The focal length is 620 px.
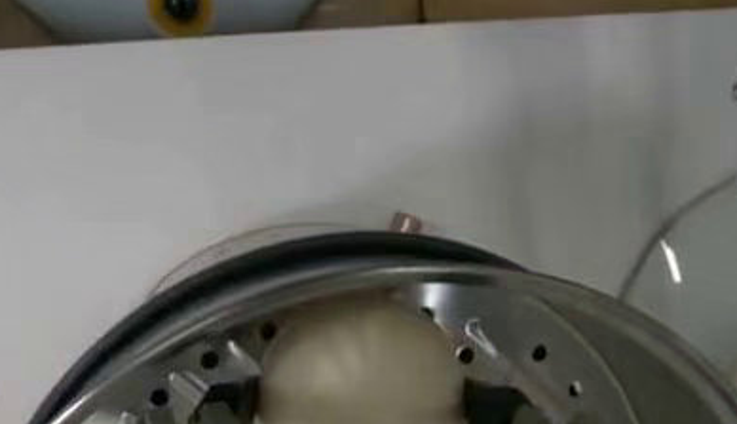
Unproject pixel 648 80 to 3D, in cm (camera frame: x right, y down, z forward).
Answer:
(19.0, -8.9, 43.9)

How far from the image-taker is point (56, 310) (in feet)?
1.136

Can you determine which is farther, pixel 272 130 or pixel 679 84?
pixel 679 84

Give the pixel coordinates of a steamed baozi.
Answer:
(356, 373)

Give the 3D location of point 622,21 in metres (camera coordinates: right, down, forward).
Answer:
(0.169, -0.126, 0.432)

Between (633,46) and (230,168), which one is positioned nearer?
(230,168)

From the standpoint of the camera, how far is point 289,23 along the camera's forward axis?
2.939ft

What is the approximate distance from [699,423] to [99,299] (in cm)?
30.5

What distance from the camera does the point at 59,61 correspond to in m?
0.341

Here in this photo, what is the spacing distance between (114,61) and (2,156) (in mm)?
82

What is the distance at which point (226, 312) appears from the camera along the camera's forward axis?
0.199 metres

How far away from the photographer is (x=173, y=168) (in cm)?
36.0

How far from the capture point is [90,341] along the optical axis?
0.352 metres

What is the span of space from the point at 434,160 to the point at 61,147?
0.223 metres

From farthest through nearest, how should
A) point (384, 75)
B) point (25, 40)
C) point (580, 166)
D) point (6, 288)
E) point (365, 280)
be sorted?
point (25, 40), point (580, 166), point (384, 75), point (6, 288), point (365, 280)

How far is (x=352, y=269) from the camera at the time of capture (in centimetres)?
20.7

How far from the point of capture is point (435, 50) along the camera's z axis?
0.399 metres

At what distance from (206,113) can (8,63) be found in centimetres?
11.0
